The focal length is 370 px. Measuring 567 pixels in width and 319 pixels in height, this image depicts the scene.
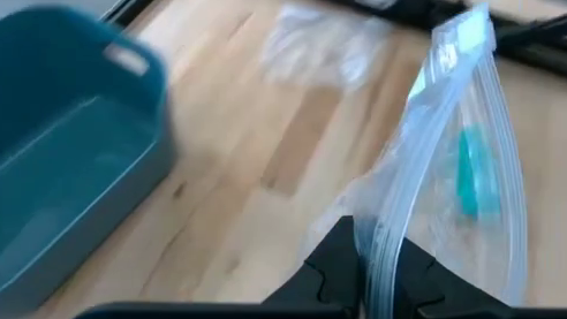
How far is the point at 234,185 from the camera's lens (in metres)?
0.41

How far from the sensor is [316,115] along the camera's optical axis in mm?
457

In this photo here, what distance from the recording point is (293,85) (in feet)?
1.58

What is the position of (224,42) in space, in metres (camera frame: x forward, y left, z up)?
(0.523, 0.080, 0.161)

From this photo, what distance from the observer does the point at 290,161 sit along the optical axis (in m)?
0.42

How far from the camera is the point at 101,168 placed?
423mm

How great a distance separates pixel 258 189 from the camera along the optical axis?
0.41m

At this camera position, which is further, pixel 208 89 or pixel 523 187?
pixel 208 89

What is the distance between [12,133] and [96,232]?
0.17m

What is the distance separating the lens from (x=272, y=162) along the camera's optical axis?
1.389 ft

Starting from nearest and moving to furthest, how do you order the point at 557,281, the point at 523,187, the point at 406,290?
the point at 406,290 < the point at 557,281 < the point at 523,187

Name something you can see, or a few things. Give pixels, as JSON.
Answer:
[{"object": "clear plastic bag", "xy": [453, 175]}]

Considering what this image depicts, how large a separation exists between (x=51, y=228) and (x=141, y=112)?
0.15 meters

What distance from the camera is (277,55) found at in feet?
1.66

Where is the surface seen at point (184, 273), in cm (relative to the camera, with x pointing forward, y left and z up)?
(36.2, 9.3, -10.9)

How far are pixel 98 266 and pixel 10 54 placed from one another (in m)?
0.22

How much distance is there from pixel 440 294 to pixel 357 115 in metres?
0.41

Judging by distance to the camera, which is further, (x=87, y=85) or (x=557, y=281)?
(x=87, y=85)
